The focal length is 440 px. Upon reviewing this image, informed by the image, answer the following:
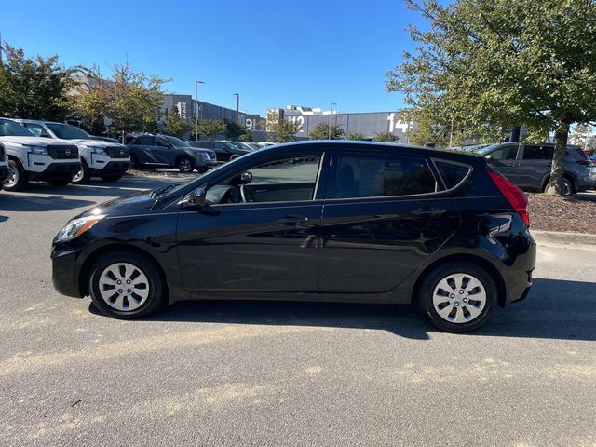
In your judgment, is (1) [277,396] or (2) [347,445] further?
(1) [277,396]

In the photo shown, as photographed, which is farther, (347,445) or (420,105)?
(420,105)

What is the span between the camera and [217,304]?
445cm

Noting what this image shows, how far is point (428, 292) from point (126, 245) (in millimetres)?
2698

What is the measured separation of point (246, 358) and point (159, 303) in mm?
1094

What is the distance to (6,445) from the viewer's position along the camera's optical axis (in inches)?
93.5

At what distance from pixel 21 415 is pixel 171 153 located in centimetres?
1714

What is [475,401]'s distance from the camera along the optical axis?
2904 millimetres

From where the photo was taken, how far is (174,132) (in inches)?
1677

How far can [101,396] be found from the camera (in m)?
2.85

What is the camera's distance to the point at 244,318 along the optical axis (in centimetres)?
414

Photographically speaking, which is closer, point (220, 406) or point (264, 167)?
point (220, 406)

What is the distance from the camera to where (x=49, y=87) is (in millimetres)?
18828

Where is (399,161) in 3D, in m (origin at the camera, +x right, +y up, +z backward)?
(0.90, 0.55, -3.90)

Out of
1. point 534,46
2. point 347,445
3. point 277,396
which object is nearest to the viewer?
point 347,445

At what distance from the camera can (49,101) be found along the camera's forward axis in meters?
19.0

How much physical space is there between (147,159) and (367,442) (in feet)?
59.3

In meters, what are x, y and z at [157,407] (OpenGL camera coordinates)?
(-0.88, -1.16, -2.75)

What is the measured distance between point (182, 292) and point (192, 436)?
159cm

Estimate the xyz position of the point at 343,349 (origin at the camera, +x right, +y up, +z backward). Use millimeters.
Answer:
(368, -1027, -3557)

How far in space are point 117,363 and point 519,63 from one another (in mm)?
8883

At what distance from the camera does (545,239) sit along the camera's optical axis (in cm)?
781

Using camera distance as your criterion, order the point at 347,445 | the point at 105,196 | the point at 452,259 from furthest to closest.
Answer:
the point at 105,196
the point at 452,259
the point at 347,445
